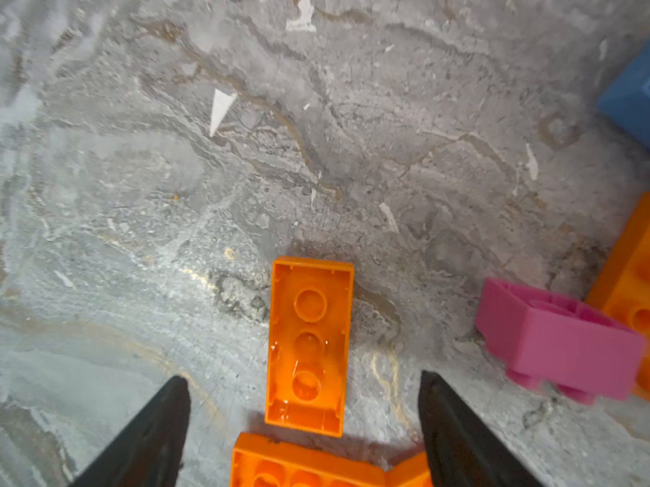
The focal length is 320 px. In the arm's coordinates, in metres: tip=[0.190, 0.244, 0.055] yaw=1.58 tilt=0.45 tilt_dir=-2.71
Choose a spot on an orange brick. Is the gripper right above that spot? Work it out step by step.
Orange brick: pixel (277, 469)
Going straight down, the gripper lands at: (313, 340)
Error right in the image ≈ -0.016 m
Error up in the image ≈ -0.057 m
Image right, in the arm's axes = (cos(yaw), sin(yaw)) = (cos(1.58), sin(1.58)) = (-0.009, 1.000)
Image up, in the arm's axes = (-sin(yaw), cos(yaw)) = (-1.000, -0.009)
Move = error right · image right + error up · image up = -0.016 · (-0.009, 1.000) + (-0.057) · (-1.000, -0.009) = (0.057, -0.015) m
Target = tip + move = (0.190, 0.244) + (0.057, -0.015) = (0.247, 0.229) m
Length of the move = √(0.057² + (-0.015)²) = 0.059 m
Lined up (within 0.02 m)? 0.059 ≥ 0.02, so no
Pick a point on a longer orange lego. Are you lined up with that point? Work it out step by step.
Longer orange lego: pixel (311, 283)
Going straight down, the gripper lands at: (313, 340)
Error right in the image ≈ -0.001 m
Error up in the image ≈ 0.022 m
Image right, in the arm's axes = (cos(yaw), sin(yaw)) = (cos(1.58), sin(1.58)) = (-0.009, 1.000)
Image up, in the arm's axes = (-sin(yaw), cos(yaw)) = (-1.000, -0.009)
Move = error right · image right + error up · image up = -0.001 · (-0.009, 1.000) + 0.022 · (-1.000, -0.009) = (-0.022, -0.001) m
Target = tip + move = (0.190, 0.244) + (-0.022, -0.001) = (0.168, 0.243) m
Length of the move = √((-0.022)² + (-0.001)²) = 0.022 m
Lined up (within 0.02 m)? 0.022 ≥ 0.02, so no
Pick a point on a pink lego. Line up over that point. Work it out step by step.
Pink lego: pixel (553, 338)
Going straight down, the gripper lands at: (313, 340)
Error right in the image ≈ 0.075 m
Error up in the image ≈ 0.015 m
Image right, in the arm's axes = (cos(yaw), sin(yaw)) = (cos(1.58), sin(1.58)) = (-0.009, 1.000)
Image up, in the arm's axes = (-sin(yaw), cos(yaw)) = (-1.000, -0.009)
Move = error right · image right + error up · image up = 0.075 · (-0.009, 1.000) + 0.015 · (-1.000, -0.009) = (-0.016, 0.075) m
Target = tip + move = (0.190, 0.244) + (-0.016, 0.075) = (0.174, 0.319) m
Length of the move = √((-0.016)² + 0.075²) = 0.077 m
Lined up before moving (within 0.02 m)? 0.077 ≥ 0.02, so no
